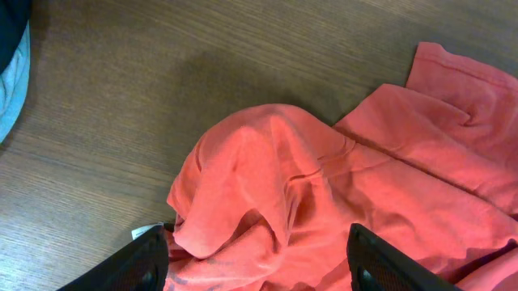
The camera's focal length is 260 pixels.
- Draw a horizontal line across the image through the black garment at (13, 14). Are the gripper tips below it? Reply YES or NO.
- YES.
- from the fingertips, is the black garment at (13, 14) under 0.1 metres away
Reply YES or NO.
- NO.
